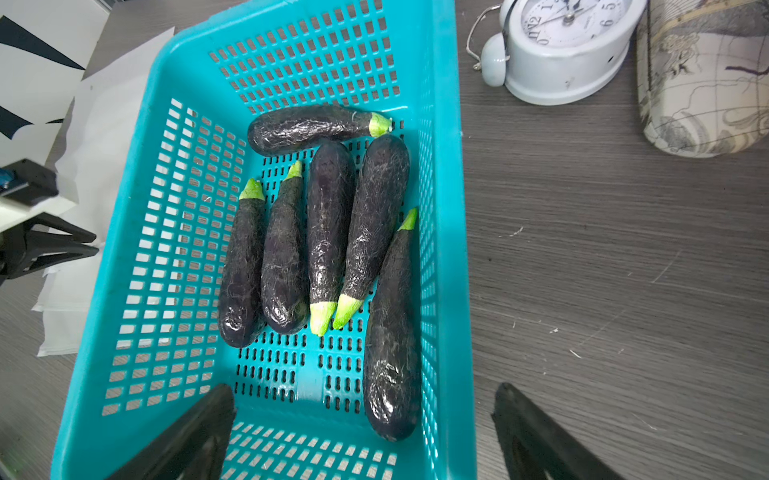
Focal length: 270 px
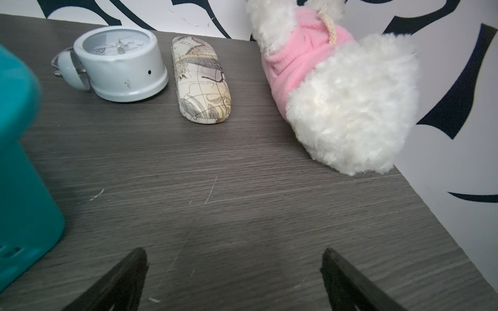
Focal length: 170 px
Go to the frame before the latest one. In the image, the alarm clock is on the right.
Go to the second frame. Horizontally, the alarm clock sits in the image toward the left.
